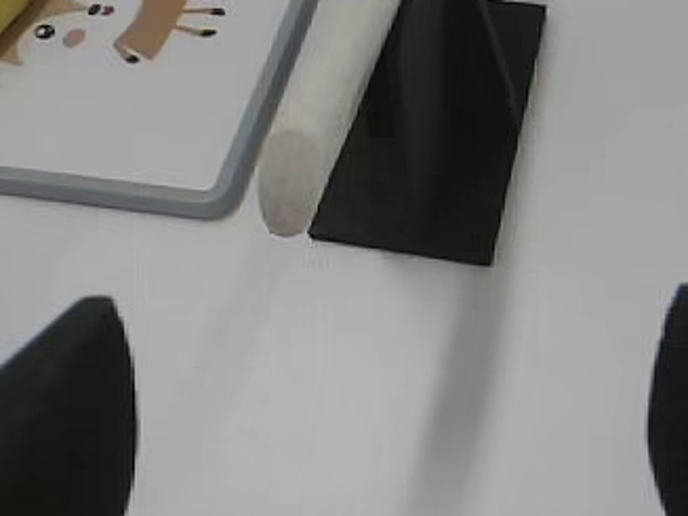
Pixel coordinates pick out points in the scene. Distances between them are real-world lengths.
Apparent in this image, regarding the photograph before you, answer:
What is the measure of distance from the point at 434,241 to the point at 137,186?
5.20 inches

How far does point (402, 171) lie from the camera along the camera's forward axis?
38.3 cm

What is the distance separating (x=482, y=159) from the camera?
44.1cm

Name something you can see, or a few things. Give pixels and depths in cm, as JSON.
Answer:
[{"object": "stand", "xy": [438, 116], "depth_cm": 40.9}]

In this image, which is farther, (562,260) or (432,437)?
(562,260)

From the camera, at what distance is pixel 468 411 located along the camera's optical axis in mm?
382

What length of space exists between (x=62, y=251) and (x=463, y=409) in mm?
183

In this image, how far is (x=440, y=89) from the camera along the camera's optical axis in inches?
15.89

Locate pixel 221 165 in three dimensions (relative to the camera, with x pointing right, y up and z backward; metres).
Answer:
(-0.053, 0.041, -0.454)

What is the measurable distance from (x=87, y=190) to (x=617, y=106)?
9.33 inches

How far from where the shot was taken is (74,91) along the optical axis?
49.1cm

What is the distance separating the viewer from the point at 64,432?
10.1 cm

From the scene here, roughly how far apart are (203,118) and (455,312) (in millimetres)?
152

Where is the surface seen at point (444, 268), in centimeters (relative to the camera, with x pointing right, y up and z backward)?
(4.1, -0.4, -41.8)

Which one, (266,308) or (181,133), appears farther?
(181,133)

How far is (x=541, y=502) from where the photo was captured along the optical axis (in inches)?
14.19

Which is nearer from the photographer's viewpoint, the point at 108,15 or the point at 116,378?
the point at 116,378

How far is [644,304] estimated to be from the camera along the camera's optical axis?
1.305 ft
